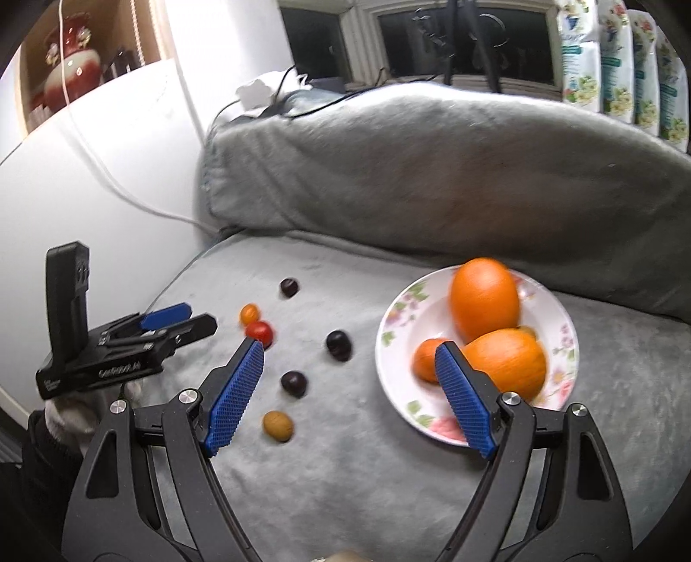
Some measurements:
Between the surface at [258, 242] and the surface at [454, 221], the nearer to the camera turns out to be the surface at [454, 221].
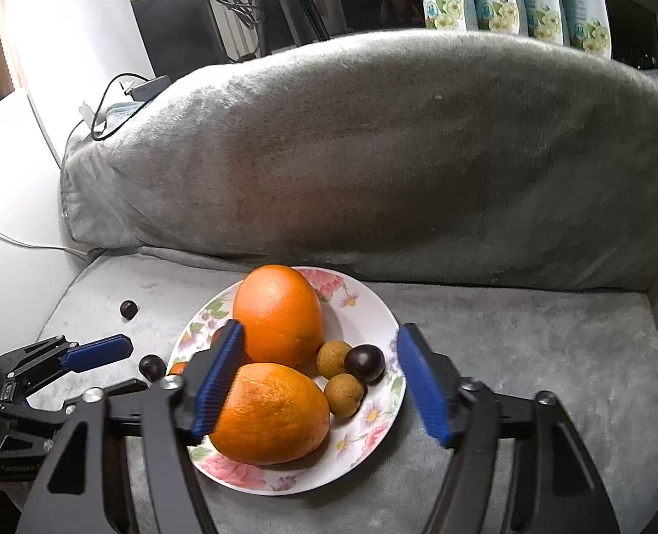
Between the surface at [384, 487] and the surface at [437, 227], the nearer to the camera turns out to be the surface at [384, 487].
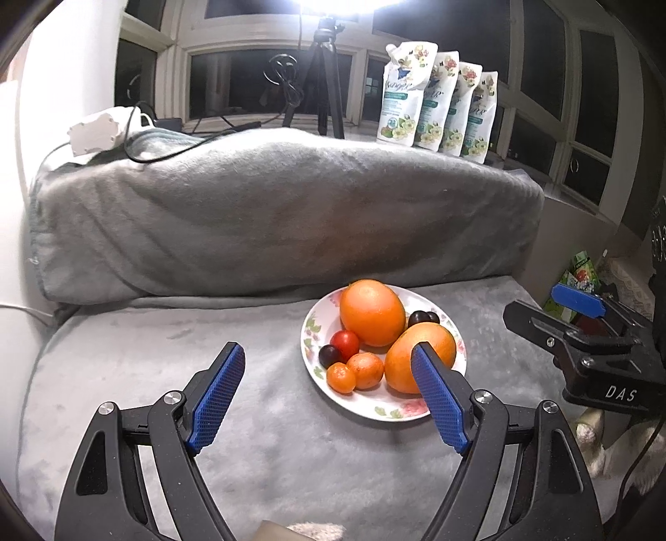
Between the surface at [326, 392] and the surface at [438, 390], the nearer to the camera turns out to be the surface at [438, 390].
